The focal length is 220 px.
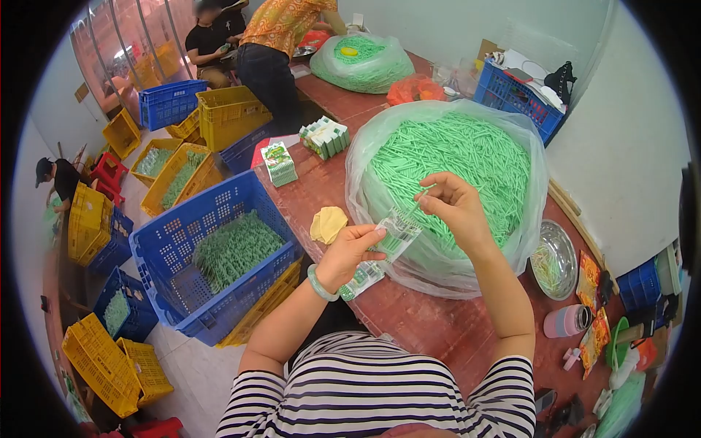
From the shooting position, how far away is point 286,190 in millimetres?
603

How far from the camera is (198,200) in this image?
65.8 cm

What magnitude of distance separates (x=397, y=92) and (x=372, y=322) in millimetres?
812

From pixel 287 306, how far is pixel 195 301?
647 mm

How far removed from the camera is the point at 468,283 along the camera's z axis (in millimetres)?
462

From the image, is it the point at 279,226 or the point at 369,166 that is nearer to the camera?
the point at 369,166

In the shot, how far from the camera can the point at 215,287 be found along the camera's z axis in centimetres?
70.2

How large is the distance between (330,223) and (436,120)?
423 millimetres

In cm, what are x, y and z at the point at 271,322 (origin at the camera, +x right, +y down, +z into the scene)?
(-13.7, 16.7, 32.0)

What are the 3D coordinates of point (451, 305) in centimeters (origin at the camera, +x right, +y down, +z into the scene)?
(22.5, 20.0, 46.5)

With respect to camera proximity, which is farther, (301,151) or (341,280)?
(301,151)

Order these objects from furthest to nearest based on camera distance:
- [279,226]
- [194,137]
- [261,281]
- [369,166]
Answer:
[194,137]
[279,226]
[261,281]
[369,166]

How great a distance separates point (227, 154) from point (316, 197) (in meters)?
1.03

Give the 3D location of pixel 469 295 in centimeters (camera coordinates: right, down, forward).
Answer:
(26.0, 17.3, 44.3)

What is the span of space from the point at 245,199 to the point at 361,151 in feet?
2.02

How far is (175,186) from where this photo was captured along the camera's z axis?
123.4cm

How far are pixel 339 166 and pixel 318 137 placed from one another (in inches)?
4.20

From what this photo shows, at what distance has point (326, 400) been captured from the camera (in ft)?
0.67

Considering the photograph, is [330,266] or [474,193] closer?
[474,193]

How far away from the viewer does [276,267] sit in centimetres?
66.4

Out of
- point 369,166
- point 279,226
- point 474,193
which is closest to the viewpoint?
point 474,193

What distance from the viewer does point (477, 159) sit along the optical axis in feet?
1.65

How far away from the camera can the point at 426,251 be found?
426 mm
